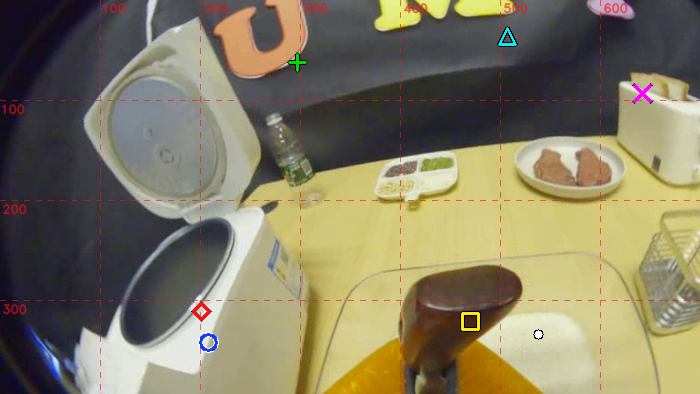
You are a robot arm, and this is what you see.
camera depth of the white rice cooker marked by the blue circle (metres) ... 0.155
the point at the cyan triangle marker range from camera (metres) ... 0.509
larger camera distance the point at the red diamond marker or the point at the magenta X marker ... point at the magenta X marker
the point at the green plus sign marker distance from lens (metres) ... 0.689
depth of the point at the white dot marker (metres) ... 0.191
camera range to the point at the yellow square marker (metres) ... 0.060
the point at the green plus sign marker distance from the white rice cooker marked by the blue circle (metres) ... 0.744
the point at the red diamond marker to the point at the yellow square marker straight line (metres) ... 0.203
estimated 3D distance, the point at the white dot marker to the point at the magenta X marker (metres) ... 0.491
